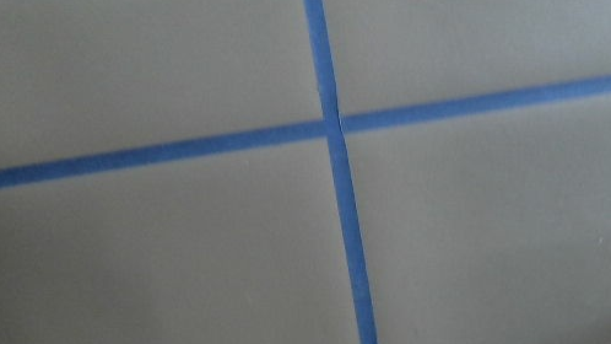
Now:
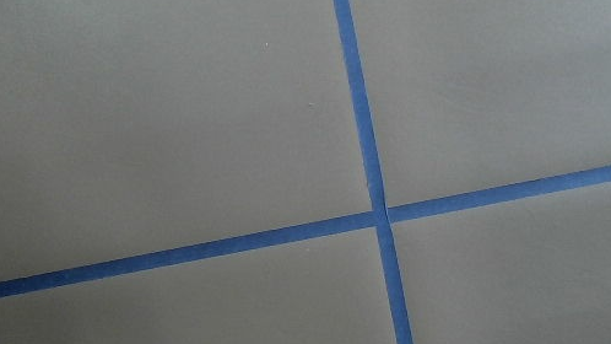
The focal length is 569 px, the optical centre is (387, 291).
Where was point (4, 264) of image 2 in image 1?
out of view
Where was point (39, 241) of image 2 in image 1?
out of view
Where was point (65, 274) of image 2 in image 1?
out of view
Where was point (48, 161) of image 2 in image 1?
out of view
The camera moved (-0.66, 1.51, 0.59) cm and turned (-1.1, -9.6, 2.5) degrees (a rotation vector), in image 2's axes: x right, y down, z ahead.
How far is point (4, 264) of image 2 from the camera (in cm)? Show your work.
Match in image 1: out of view, so can't triangulate
Estimated depth ≈ 36.3 cm
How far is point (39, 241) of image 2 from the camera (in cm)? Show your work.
Match in image 1: out of view, so can't triangulate
Estimated depth ≈ 36.4 cm
